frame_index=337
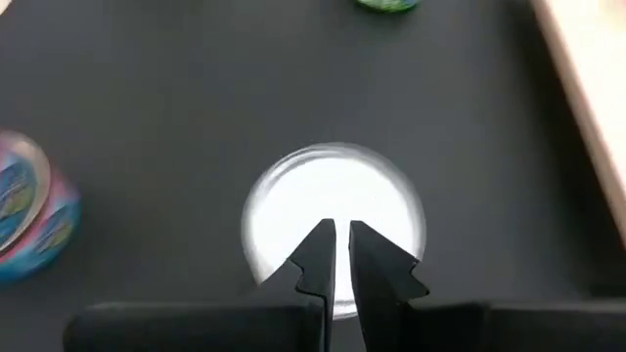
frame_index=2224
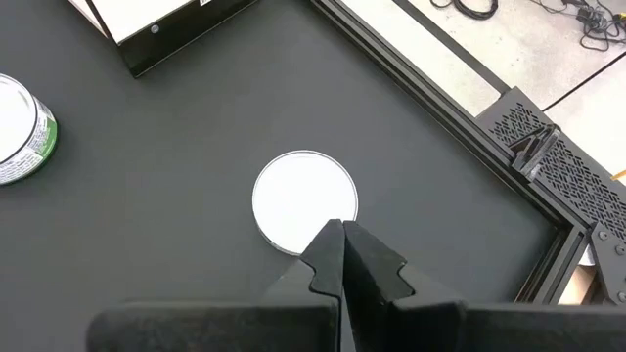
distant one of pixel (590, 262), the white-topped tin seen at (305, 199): pixel (590, 262)
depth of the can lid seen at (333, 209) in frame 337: 15.7 cm
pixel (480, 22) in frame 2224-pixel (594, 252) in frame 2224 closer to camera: pixel (594, 252) in frame 2224
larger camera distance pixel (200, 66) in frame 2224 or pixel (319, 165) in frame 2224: pixel (200, 66) in frame 2224
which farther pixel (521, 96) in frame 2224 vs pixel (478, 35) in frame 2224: pixel (478, 35) in frame 2224
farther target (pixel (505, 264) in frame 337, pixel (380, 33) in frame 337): pixel (380, 33) in frame 337
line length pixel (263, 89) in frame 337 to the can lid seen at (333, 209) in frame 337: 16.1 cm
